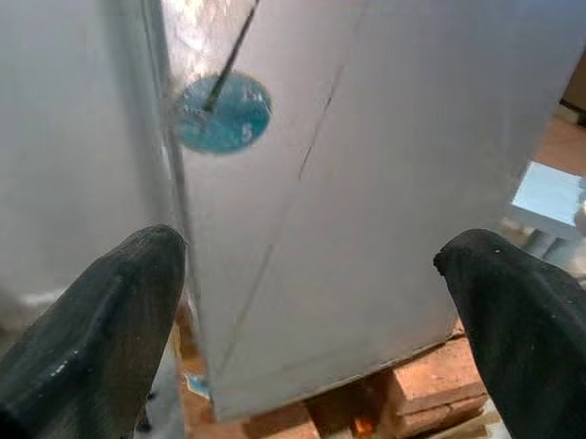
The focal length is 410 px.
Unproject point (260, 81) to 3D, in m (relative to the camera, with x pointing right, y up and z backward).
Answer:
(-0.025, 0.107, -0.322)

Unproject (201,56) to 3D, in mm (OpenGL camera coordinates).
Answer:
(-66, 117, -295)

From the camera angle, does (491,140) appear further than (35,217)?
No

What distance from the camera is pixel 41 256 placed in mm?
893

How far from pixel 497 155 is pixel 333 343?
0.336 metres

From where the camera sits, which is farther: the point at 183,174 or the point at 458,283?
the point at 183,174

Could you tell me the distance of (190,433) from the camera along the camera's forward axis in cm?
71.1

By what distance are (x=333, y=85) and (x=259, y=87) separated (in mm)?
65

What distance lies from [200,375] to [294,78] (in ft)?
1.842

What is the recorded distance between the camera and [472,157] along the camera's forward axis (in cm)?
47.9

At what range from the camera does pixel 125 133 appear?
82.0cm

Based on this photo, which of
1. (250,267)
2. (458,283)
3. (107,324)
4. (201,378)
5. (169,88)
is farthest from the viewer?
(201,378)

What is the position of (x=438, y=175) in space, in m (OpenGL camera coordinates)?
(0.165, 0.050, -0.473)

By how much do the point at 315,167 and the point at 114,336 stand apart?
34.0cm

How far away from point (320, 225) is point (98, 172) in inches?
23.42

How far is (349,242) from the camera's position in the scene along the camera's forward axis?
481 mm

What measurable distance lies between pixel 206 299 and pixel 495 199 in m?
0.395

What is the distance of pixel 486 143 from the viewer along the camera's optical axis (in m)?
0.475

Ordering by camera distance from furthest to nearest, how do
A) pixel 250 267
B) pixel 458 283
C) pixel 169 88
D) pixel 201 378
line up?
1. pixel 201 378
2. pixel 250 267
3. pixel 169 88
4. pixel 458 283

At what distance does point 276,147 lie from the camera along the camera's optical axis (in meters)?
0.363

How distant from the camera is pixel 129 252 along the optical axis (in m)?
0.080

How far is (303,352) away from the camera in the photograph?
58.8cm

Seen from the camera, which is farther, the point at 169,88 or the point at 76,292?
the point at 169,88
